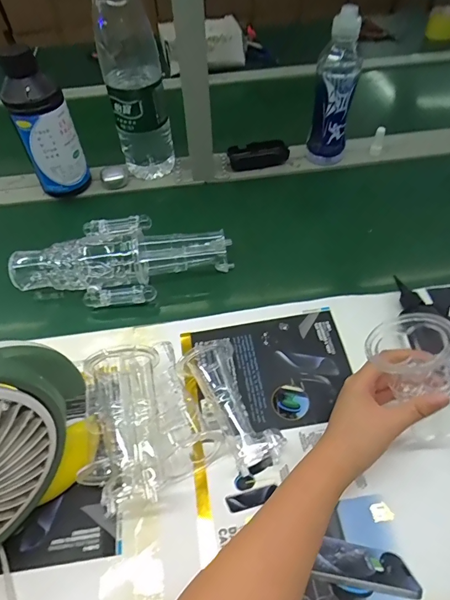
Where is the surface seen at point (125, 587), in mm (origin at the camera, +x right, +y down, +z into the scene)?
(-88, 254, 352)

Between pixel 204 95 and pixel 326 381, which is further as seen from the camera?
pixel 204 95

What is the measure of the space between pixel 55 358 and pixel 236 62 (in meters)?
0.977

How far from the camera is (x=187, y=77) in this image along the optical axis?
60.3cm

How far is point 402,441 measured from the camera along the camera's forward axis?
414 millimetres

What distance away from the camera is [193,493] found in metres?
0.397

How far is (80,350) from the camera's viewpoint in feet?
1.703

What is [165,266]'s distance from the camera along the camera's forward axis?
579 millimetres

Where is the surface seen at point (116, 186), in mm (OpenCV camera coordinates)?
(-195, -204, 722)

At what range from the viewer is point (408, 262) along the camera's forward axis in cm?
125.4

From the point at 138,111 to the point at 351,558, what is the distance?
0.648m

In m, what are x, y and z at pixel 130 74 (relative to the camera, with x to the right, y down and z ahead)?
(-0.146, -0.345, 0.617)

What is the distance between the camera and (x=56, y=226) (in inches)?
28.20

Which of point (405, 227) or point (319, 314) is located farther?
point (405, 227)

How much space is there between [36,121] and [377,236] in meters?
0.945

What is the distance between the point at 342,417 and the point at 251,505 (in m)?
0.128

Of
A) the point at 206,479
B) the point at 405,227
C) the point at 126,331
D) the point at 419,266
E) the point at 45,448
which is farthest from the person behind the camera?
the point at 419,266

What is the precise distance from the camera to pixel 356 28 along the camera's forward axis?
58.4 cm

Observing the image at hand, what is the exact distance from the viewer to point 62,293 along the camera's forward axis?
22.66 inches

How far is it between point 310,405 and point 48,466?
10.74 inches

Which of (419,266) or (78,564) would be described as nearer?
(78,564)

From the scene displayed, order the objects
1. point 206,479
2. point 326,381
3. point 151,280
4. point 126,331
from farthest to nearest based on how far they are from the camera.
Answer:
point 151,280 > point 126,331 > point 326,381 > point 206,479

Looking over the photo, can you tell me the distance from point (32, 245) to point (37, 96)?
0.256m
